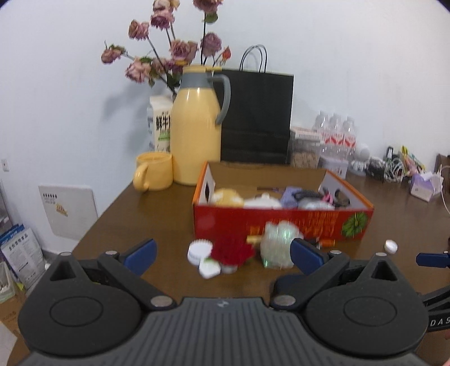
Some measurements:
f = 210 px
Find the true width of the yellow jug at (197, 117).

5.2 in

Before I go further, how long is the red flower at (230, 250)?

2.3 in

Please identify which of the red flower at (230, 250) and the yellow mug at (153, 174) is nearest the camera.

The red flower

